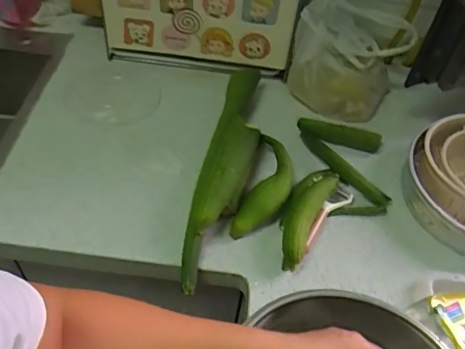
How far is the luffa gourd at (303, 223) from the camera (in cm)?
71.4
